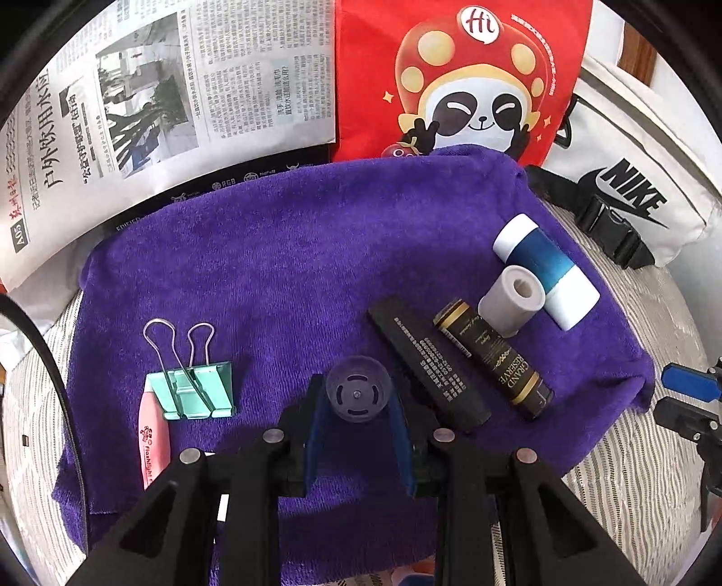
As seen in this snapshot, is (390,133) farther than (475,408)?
Yes

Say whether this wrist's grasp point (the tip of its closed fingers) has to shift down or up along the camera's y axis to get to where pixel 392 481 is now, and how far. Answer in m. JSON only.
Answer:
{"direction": "down", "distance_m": 0.040}

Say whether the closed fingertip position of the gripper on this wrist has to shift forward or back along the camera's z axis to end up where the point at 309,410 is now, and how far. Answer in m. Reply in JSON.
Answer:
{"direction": "back", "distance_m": 0.038}

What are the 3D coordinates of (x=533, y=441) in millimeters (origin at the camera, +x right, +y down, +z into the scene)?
(92, 67, 112)

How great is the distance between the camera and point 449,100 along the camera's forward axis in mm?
150

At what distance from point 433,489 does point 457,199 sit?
19.9 cm

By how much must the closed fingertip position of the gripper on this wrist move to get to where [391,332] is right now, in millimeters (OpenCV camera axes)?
(17, -25, 1)

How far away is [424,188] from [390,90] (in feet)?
0.257

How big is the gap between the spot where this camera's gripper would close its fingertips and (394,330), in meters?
0.032

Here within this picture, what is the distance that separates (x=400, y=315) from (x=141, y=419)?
0.476 feet

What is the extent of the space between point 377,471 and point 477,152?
0.230 metres

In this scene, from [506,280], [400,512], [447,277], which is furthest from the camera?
[447,277]

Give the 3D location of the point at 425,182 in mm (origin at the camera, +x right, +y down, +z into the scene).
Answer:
(51, -97, 185)

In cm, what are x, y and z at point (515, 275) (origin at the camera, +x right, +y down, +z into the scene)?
(8.4, -2.0, 12.9)

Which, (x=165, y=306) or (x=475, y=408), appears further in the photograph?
(x=165, y=306)

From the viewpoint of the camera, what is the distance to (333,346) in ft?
0.454

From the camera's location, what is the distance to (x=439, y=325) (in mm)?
138

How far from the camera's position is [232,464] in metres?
0.070

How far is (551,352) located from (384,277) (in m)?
0.115

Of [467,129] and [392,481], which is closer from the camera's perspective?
[392,481]

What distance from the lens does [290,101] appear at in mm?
136

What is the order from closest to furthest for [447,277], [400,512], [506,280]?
[400,512]
[506,280]
[447,277]

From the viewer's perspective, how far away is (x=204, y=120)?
0.123 metres

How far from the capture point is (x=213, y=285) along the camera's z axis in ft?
0.506

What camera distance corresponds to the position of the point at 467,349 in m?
0.131

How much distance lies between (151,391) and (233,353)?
5.2 cm

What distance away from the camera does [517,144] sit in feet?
0.641
